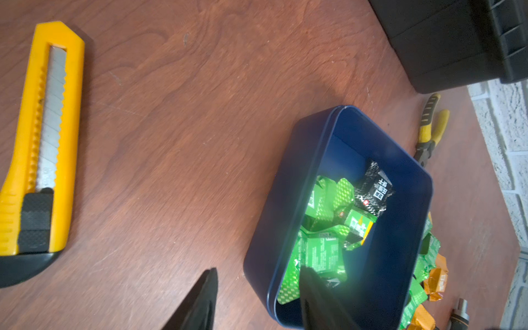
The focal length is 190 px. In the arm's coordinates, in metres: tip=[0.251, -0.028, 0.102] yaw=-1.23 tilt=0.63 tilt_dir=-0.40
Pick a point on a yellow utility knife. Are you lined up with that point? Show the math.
Yellow utility knife: pixel (43, 136)
Going straight down, the gripper lands at: (219, 222)
Error right in the picture: about -0.114 m
Error up in the picture: about 0.069 m
Picture right, in the arm's axes = (cos(yaw), sin(yaw)) = (cos(-1.23), sin(-1.23)) = (0.334, -0.942)
Picture up, in the arm's axes = (-sin(yaw), cos(yaw)) = (0.942, 0.334)
Move = error right * picture right + error up * picture up = -0.114 * (0.334, -0.942) + 0.069 * (0.942, 0.334) = (0.027, 0.130) m
Target = tip + move = (0.251, -0.028) + (0.027, 0.130) = (0.278, 0.102) m
Length of the move = sqrt(0.027^2 + 0.130^2) = 0.133 m
Lined up (within 0.02 m)? 0.133 >= 0.02, so no
